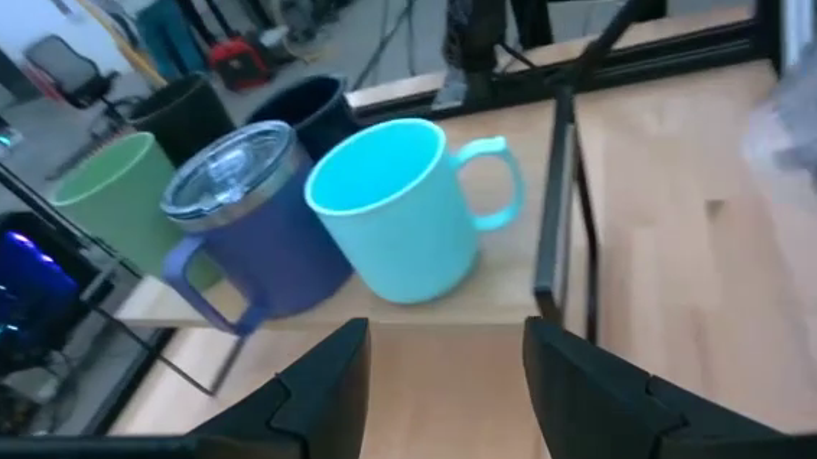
**Starting at the cyan handled mug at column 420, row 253 and applying the offset to the green cup twice, on which side of the green cup do you land, left or right?
1: right
2: left**
2

**Is the green cup closer to the right or left edge of the photo?
1: right
2: left**
2

